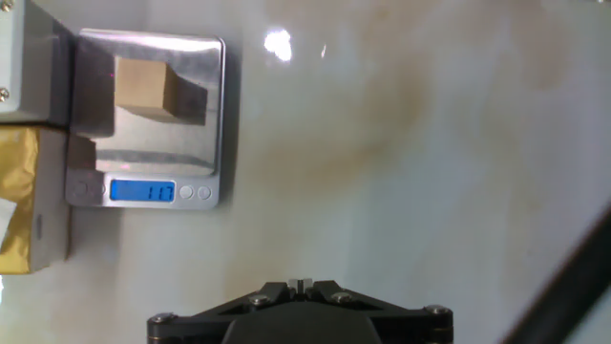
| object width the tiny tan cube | 1.5 inches. |
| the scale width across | 4.0 inches. |
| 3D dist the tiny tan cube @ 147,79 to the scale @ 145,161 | 2.4 inches. |
